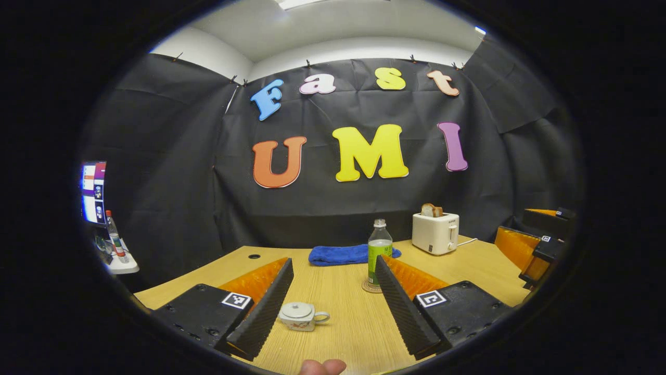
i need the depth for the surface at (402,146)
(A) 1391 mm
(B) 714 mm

(B) 714 mm

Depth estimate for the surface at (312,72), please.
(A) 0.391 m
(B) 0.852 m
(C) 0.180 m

(B) 0.852 m

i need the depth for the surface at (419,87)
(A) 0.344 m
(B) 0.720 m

(B) 0.720 m

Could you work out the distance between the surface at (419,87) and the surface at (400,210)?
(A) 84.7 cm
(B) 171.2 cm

(A) 84.7 cm

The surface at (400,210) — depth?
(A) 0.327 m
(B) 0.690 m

(B) 0.690 m

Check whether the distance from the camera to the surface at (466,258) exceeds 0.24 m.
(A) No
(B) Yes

(B) Yes

